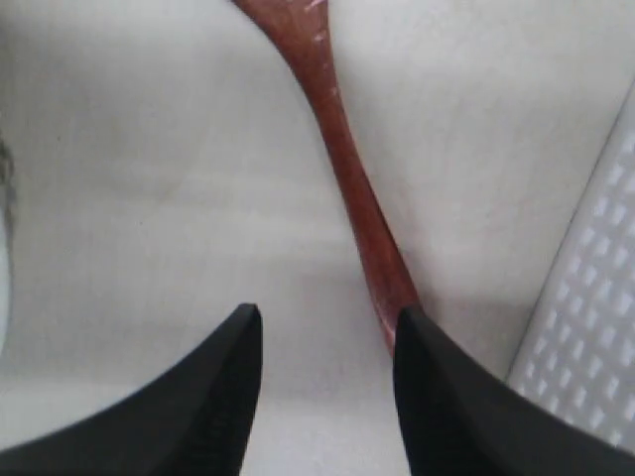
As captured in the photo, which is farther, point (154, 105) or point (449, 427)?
point (154, 105)

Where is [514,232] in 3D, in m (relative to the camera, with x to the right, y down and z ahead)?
(0.060, 0.004, 0.149)

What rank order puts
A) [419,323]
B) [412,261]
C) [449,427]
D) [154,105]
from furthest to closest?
[412,261], [154,105], [419,323], [449,427]

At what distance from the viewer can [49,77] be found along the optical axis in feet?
0.404

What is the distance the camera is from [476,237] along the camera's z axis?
149 mm

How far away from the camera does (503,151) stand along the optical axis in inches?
5.51

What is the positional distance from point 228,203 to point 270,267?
0.023 m

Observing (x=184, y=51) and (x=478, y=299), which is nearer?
(x=184, y=51)

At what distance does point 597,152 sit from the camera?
142 mm

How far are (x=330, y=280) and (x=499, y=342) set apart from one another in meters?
0.062

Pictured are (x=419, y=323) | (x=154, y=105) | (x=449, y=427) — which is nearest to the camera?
(x=449, y=427)

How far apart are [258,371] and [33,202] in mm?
78

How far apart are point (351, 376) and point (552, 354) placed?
6.2cm

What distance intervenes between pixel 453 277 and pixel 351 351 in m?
0.041

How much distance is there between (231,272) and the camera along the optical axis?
14.6 centimetres

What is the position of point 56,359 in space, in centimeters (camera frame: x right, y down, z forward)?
(-8.0, 4.3, 15.2)

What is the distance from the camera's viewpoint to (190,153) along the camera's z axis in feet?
0.435

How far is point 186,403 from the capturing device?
0.238ft

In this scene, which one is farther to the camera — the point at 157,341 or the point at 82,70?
the point at 157,341

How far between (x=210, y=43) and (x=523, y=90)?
0.276ft

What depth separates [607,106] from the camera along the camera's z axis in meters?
0.138

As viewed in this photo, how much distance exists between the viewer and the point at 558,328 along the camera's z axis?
0.482ft

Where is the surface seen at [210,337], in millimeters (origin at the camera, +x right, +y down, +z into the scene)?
(-21, 23, 97)
